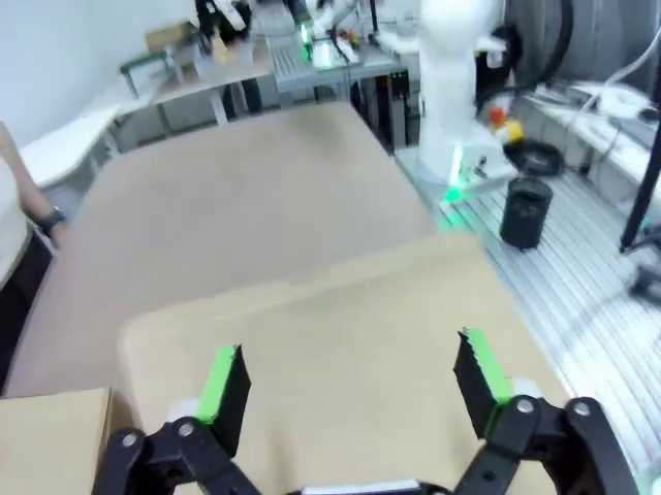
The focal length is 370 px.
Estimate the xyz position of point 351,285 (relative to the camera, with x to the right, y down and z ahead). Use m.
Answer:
(0.023, 0.035, 0.403)

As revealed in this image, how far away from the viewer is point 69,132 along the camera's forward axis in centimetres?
112.4

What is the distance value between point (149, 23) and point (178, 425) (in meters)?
3.49

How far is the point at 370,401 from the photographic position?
301mm

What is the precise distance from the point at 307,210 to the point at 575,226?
520mm

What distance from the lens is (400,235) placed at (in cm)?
45.3

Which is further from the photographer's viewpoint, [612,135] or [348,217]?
[612,135]

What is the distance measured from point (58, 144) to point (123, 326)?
42.43 inches

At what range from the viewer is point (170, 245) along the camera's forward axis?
1.610 ft

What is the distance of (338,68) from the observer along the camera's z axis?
1.53 m

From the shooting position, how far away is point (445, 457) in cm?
25.0

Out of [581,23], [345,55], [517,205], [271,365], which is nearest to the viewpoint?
[271,365]

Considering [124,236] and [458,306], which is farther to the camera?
[124,236]

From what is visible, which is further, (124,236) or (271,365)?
(124,236)

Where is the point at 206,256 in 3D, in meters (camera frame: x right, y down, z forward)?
(-0.160, 0.004, 0.465)

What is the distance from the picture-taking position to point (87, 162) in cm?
100.3

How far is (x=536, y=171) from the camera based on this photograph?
74.9 cm

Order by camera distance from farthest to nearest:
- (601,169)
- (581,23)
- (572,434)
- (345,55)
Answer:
(581,23), (345,55), (601,169), (572,434)

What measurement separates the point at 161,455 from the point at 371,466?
0.22 m

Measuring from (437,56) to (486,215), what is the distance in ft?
1.03

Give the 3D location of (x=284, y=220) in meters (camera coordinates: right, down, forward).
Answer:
(-0.062, -0.044, 0.500)

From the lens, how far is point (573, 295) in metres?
0.52

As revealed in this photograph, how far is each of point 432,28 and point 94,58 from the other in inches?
123.48
